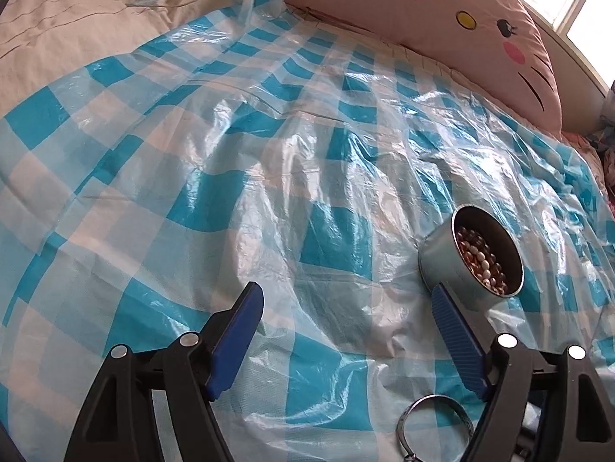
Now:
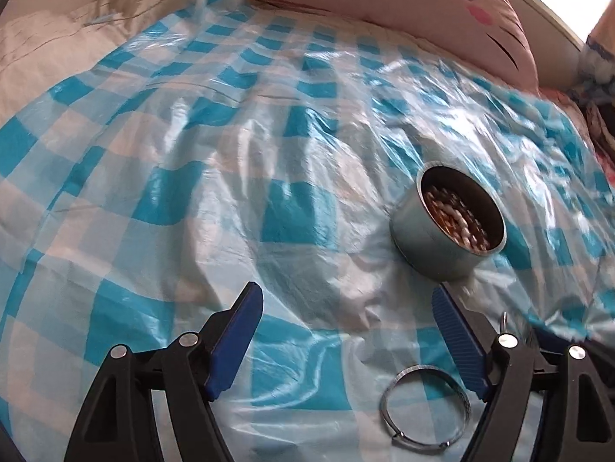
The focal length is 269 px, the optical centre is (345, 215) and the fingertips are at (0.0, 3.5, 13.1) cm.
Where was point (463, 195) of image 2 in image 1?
[487, 237]
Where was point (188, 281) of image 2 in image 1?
[224, 293]
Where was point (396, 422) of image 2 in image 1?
[410, 444]
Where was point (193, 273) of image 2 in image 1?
[232, 286]
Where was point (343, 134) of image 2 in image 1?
[382, 163]
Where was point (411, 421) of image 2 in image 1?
[422, 444]
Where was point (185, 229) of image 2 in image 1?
[226, 240]
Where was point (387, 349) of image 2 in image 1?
[408, 377]
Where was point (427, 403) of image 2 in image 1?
[437, 429]
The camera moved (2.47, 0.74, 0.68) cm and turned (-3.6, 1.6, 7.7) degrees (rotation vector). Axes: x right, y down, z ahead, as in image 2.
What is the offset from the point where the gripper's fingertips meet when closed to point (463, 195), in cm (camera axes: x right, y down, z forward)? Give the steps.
In image 1: (487, 237)
Lens distortion: too large to triangulate
Depth by eye ≈ 25.4 cm
Right of the camera ≈ 12.0 cm
Down from the camera ≈ -2.1 cm
Offset = (right, down, depth) - fingertips = (12.0, -2.1, 25.4) - (0.0, 3.5, 13.1) = (12.0, -5.6, 12.3) cm
Would closing now pinch that exact spot? no
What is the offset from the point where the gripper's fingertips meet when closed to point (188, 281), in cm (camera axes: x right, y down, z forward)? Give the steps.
In image 1: (224, 293)
Lens distortion: too large to triangulate
Depth by eye ≈ 13.4 cm
Right of the camera ≈ -9.2 cm
Down from the camera ≈ 3.8 cm
Offset = (right, down, depth) - fingertips = (-9.2, 3.8, 13.4) - (0.0, 3.5, 13.1) = (-9.2, 0.3, 0.3) cm
Would closing now pinch that exact spot? no
